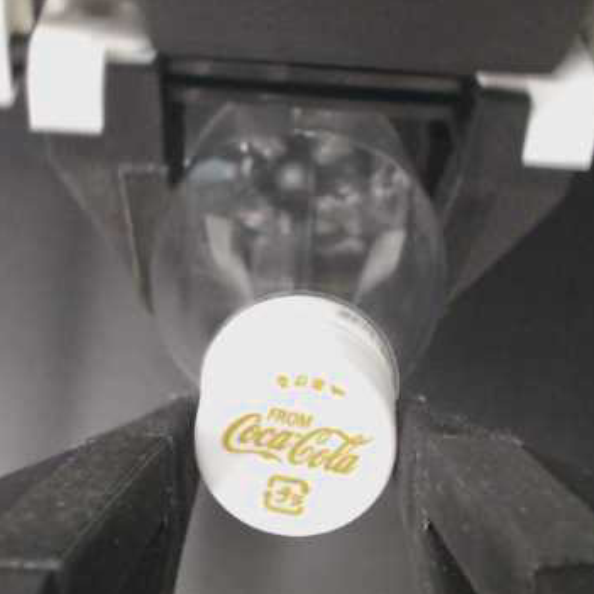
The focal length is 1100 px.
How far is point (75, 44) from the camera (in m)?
0.231
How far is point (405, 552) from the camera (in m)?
0.400
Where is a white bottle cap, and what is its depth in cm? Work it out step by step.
Position in the image: (297, 413)
Opposite edges: (292, 535), (299, 293)
Apparent size = √((299 − 292)² + (535 − 293)²) = 242 px
True size ≈ 3.7 cm
Distance from the camera = focal length × true size / apparent size = 1100 × 3.7 / 242 = 16.8 cm
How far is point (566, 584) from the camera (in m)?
0.086
